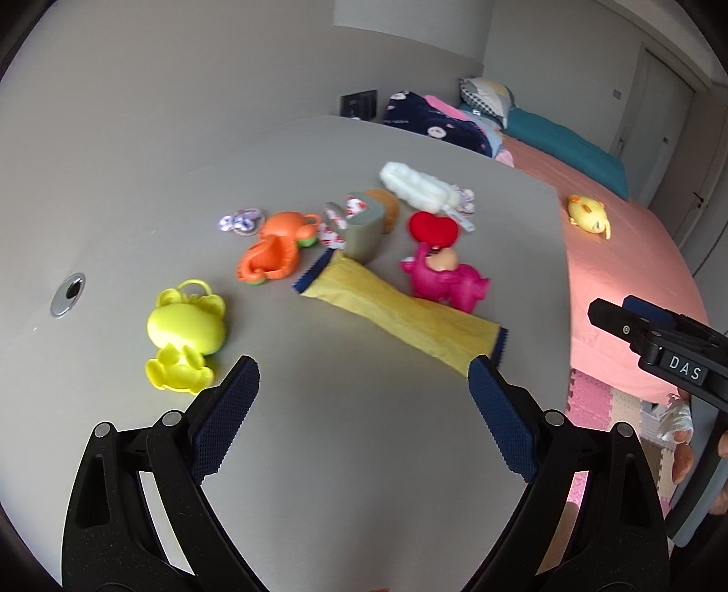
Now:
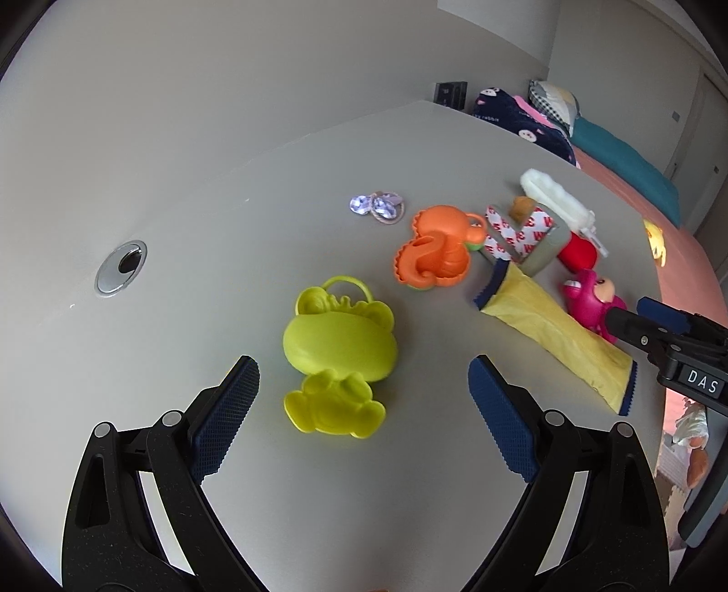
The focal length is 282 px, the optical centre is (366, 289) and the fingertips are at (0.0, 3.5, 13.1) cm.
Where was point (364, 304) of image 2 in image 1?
[204, 298]
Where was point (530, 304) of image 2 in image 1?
[341, 283]
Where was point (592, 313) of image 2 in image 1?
[425, 283]
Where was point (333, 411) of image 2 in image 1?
[177, 374]
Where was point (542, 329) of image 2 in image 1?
[359, 304]
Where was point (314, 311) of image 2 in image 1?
[167, 304]
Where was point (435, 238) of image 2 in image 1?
[266, 240]
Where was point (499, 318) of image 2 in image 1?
[321, 299]
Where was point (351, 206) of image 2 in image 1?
[219, 226]
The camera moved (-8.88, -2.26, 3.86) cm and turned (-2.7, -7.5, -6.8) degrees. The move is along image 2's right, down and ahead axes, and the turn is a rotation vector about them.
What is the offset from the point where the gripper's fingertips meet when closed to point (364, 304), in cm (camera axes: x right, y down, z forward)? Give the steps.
Same point in image 1: (204, 298)
Lens distortion: too large to triangulate
Depth by eye: about 14.9 cm
Right of the camera = (x - centre x) * depth / focal length = (364 - 366) * 14.9 / 282 = -0.1 cm
Down from the camera = (y - centre y) * depth / focal length = (304 - 289) * 14.9 / 282 = 0.8 cm
Offset = (right, down, depth) - fingertips = (-0.1, 0.8, 14.9) - (0.0, 3.5, 13.1) = (-0.1, -2.7, 1.8) cm
Is that point where the fingertips would close? no
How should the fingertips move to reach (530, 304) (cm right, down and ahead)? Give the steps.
Same point in image 1: (341, 283)
Lens distortion: too large to triangulate
Depth by eye: about 14.8 cm
Right of the camera: about 9.8 cm
Down from the camera: about 0.9 cm
Offset = (right, down, depth) - fingertips = (9.8, 0.9, 14.8) - (0.0, 3.5, 13.1) = (9.8, -2.6, 1.7) cm
Is that point where the fingertips would close? no
